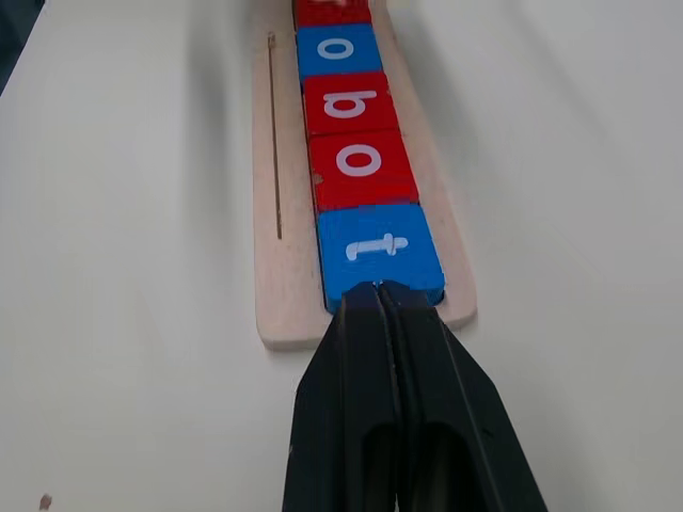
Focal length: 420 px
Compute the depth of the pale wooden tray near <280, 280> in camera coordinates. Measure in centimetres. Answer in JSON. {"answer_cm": 12.7}
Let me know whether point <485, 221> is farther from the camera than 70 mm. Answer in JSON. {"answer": true}
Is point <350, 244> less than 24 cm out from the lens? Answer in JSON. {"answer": true}
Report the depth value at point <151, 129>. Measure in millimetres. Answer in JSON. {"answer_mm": 160}
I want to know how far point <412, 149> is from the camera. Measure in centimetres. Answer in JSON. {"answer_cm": 15.0}
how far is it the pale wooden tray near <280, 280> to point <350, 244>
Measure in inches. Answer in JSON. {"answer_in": 0.9}
